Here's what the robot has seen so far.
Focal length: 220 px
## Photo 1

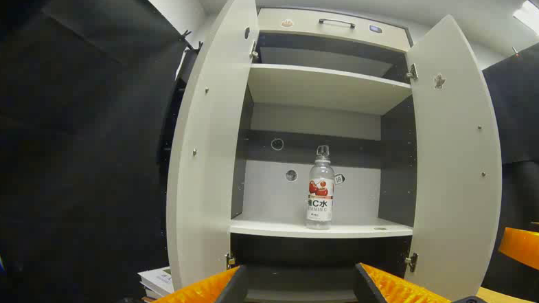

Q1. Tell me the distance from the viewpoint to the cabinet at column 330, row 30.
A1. ~55.7 cm

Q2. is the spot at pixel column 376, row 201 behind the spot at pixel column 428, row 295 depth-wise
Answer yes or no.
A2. yes

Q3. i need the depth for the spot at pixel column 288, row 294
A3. ~44.4 cm

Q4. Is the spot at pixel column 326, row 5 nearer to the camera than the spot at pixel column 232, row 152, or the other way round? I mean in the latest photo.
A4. the spot at pixel column 232, row 152

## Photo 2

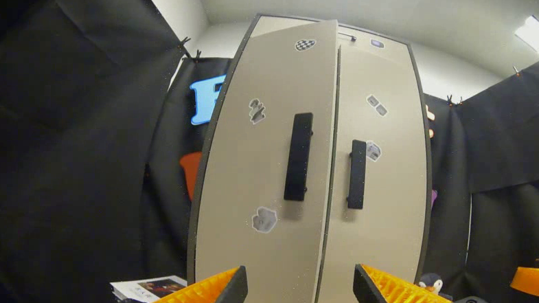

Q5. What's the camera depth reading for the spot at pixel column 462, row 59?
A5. ~138.0 cm

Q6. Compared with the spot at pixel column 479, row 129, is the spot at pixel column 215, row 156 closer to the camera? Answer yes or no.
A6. yes

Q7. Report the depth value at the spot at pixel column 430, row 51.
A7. ~140.8 cm

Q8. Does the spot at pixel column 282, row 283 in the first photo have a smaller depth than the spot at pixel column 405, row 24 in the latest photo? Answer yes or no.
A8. yes

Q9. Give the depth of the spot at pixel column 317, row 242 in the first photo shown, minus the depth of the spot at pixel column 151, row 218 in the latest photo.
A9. -28.0 cm

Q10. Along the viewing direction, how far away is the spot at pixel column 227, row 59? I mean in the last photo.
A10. ~121.5 cm

